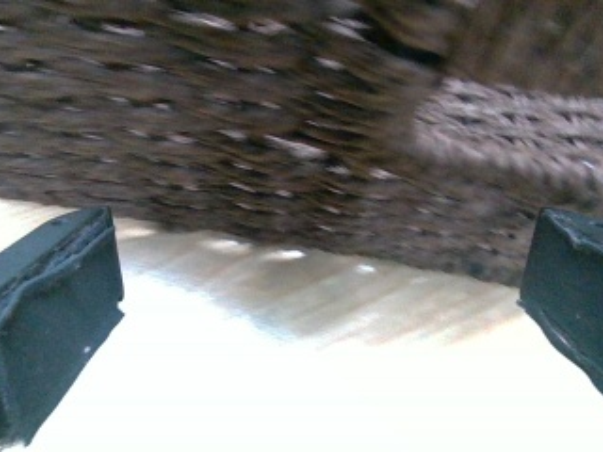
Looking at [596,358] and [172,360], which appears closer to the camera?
[596,358]

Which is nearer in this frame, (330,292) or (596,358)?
(596,358)

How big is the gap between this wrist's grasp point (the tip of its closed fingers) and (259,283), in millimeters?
46

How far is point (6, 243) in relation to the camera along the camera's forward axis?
149 mm

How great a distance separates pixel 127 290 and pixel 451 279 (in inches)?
4.56

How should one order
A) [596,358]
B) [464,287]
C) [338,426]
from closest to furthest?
1. [596,358]
2. [338,426]
3. [464,287]

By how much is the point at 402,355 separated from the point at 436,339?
0.013 metres

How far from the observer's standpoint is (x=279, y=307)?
143mm

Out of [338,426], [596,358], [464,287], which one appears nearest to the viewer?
[596,358]

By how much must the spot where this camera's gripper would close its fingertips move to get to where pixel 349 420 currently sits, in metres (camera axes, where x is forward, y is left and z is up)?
(0.016, -0.007, -0.059)

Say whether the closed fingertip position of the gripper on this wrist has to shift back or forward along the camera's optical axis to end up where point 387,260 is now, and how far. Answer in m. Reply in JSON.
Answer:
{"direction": "forward", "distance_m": 0.039}

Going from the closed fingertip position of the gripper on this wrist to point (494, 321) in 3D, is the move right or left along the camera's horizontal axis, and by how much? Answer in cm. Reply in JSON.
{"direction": "right", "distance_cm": 5.9}

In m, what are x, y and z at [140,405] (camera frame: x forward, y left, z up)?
(0.128, 0.051, -0.057)

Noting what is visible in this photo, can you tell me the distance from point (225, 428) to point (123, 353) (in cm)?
4.2

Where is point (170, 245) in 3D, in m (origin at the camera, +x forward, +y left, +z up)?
(0.151, 0.049, -0.007)

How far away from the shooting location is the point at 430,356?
5.38 inches

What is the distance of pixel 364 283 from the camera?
0.147 metres

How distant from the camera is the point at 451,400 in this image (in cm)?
13.1

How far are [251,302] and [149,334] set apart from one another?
0.036m

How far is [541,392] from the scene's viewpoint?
0.133 metres

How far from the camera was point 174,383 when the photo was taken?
131 millimetres

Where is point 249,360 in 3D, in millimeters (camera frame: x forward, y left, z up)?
(135, 17, -45)

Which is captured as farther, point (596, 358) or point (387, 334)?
point (387, 334)

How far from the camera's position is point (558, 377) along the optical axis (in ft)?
0.443

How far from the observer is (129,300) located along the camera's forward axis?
5.59 inches

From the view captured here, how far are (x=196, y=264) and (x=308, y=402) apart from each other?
2.40 inches

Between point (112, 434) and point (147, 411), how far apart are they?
0.47 inches
